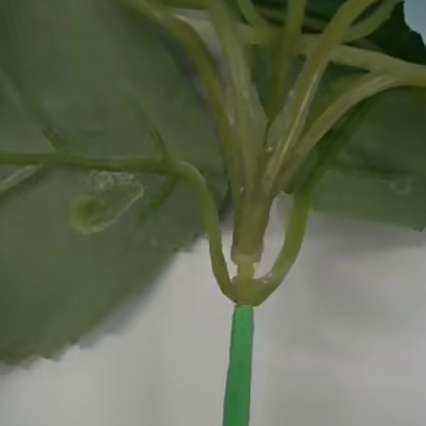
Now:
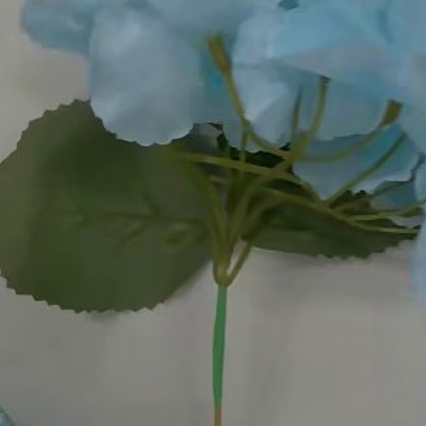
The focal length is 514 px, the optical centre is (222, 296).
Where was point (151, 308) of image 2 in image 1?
[55, 356]
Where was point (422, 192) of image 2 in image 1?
out of view
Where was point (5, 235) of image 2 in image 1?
out of view
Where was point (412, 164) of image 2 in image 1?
out of view
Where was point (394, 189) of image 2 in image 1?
out of view
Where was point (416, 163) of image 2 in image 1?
out of view
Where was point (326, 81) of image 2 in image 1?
out of view
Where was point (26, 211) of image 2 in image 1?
out of view
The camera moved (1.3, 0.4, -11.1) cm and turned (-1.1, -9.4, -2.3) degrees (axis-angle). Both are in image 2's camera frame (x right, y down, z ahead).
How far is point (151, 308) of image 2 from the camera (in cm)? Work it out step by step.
Same point in image 1: (55, 356)
Lens distortion: small
Without the rotation = (55, 356) rotated by (1.1, 9.4, 2.3) degrees = (143, 339)
Disparity in y = 339 - 308 = 31 px
Pixels from centre = 339 - 296 = 43 px
Depth = (focal length · move down - pixels from centre · move ahead) / disparity = (514 · 0.4 - 43 · (-11.1)) / 31 = (205.6 - (-477.3)) / 31 = 682.9 / 31 = 22.0 cm
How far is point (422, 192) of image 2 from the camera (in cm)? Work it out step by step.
Same point in image 1: out of view, so can't triangulate
Estimated depth ≈ 14.1 cm
